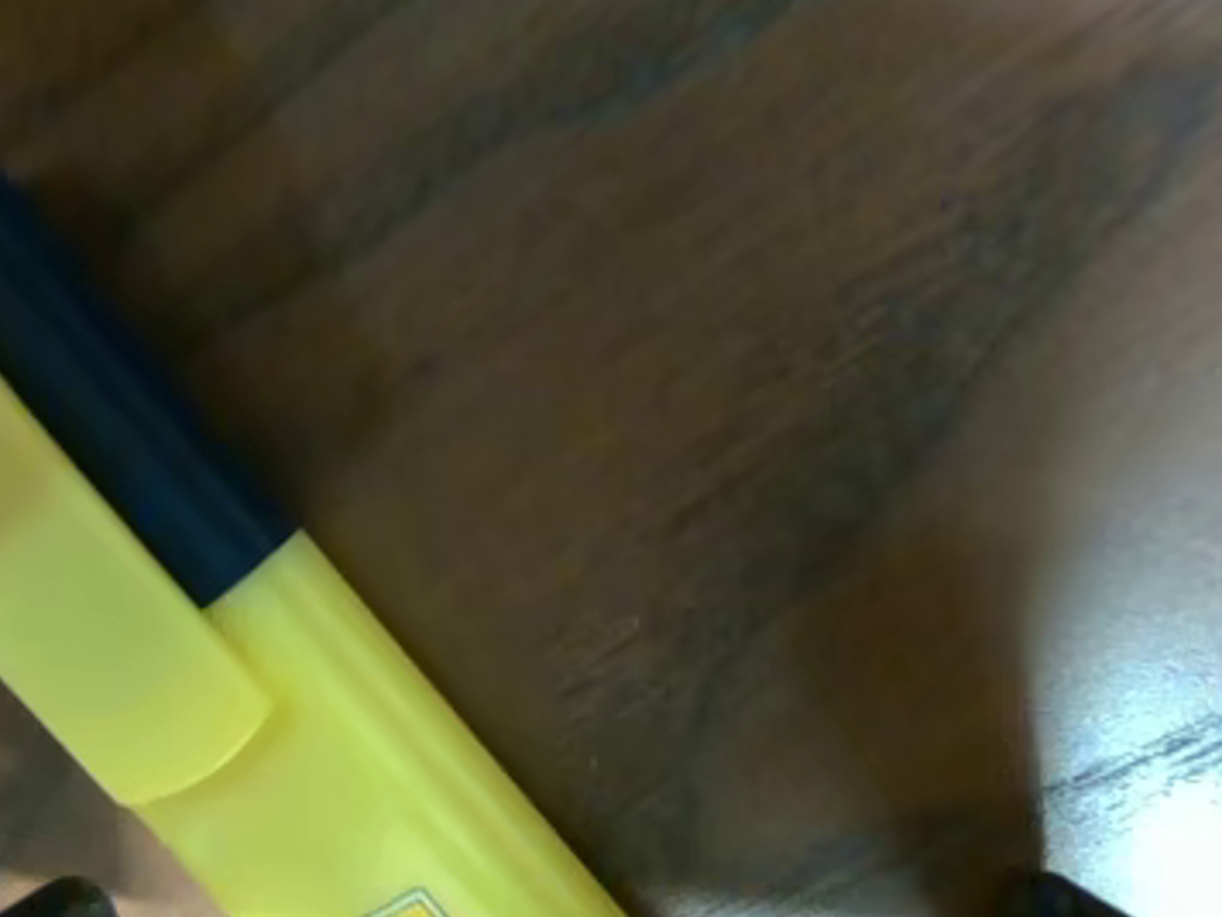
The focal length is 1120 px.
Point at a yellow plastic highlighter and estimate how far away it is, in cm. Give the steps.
Position in the image: (317, 774)
Endpoints: (172, 850), (401, 648)
Size in pixels = √((401 - 172)² + (850 - 648)²) = 305 px
Actual size ≈ 2.3 cm
Distance from the camera = focal length · actual size / size in pixels = 1120 · 2.3 / 305 = 8.4 cm
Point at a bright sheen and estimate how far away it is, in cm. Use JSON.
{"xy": [1192, 822], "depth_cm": 9.0}
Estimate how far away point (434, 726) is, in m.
0.086
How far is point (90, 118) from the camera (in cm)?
8.0
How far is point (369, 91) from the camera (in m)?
0.077
